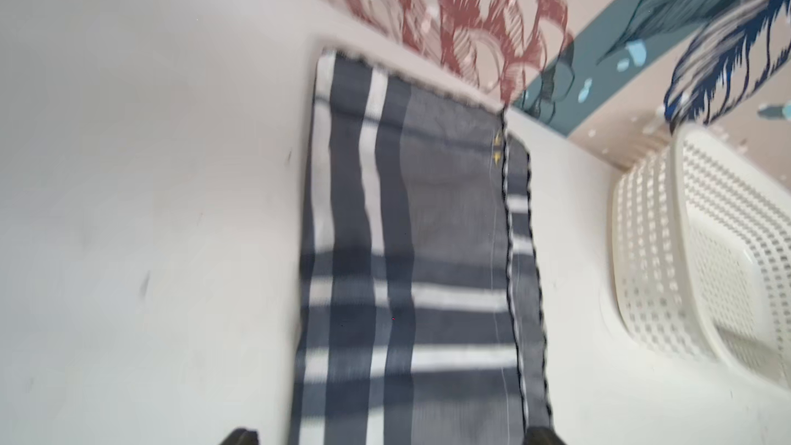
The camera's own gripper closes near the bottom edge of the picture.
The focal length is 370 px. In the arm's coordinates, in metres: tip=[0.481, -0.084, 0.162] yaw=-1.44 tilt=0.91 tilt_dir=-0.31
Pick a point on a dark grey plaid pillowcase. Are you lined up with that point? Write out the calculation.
Dark grey plaid pillowcase: pixel (419, 389)
Where the gripper would land if lowered vertically: (274, 399)
Offset right in the picture ≈ 0.100 m
Offset up in the picture ≈ 0.003 m
Picture right, in the arm's axes = (cos(yaw), sin(yaw)) = (cos(-1.44), sin(-1.44)) = (0.130, -0.991)
Picture up, in the arm's axes = (-sin(yaw), cos(yaw)) = (0.991, 0.130)
Move = offset right · picture right + offset up · picture up = 0.100 · (0.130, -0.991) + 0.003 · (0.991, 0.130) = (0.016, -0.099) m
Goal = tip + move = (0.481, -0.084) + (0.016, -0.099) = (0.497, -0.183) m
Distance to move = √(0.016² + (-0.099)²) = 0.100 m
Lined up (within 0.02 m)? 0.100 ≥ 0.02, so no
